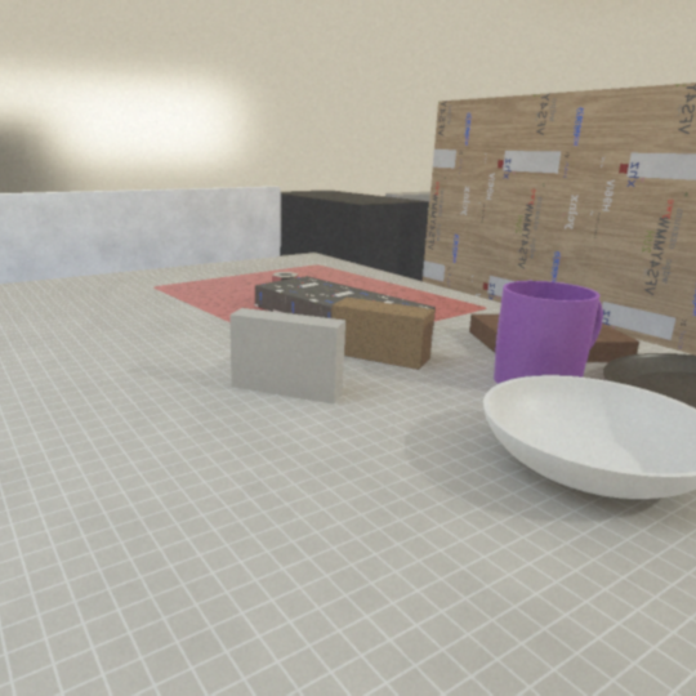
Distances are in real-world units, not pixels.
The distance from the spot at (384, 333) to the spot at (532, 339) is 0.124 m.
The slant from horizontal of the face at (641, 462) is 1 deg.
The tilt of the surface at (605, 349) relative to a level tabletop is 90 deg.
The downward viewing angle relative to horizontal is 19 deg.
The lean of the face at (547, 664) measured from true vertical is 90 deg.
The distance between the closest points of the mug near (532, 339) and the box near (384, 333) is 0.057 m.
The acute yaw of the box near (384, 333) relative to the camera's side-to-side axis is 24 deg.
